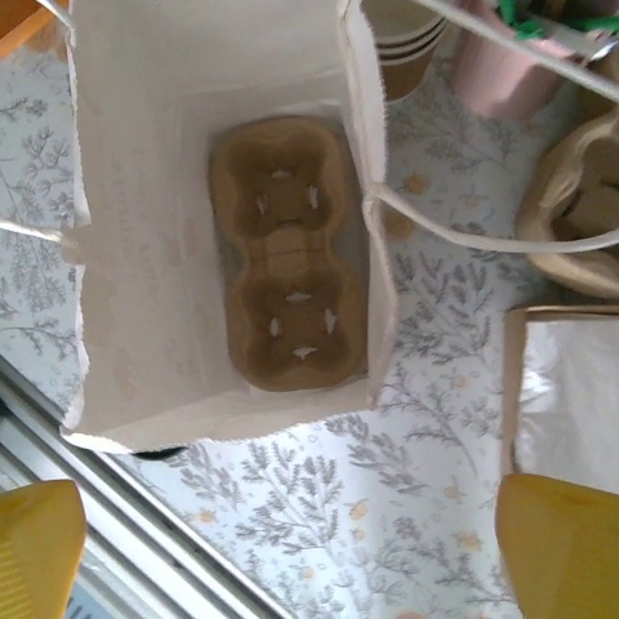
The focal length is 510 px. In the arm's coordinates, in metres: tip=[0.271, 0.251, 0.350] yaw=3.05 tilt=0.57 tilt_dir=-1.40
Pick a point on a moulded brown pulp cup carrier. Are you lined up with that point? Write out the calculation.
Moulded brown pulp cup carrier: at (283, 179)
Spot straight below the gripper: (351, 395)
Gap right in the picture ≈ -0.052 m
Gap up in the picture ≈ 0.183 m
Picture right, in the arm's axes = (cos(yaw), sin(yaw)) = (cos(3.05), sin(3.05)) = (-0.996, 0.091)
Picture up, in the arm's axes = (-sin(yaw), cos(yaw)) = (-0.091, -0.996)
Move = gap right × picture right + gap up × picture up = -0.052 × (-0.996, 0.091) + 0.183 × (-0.091, -0.996) = (0.035, -0.187) m
Target = tip + move = (0.271, 0.251) + (0.035, -0.187) = (0.306, 0.064) m
Length of the move = √(0.035² + (-0.187)²) = 0.190 m
Lined up (within 0.02 m)? 0.190 ≥ 0.02, so no
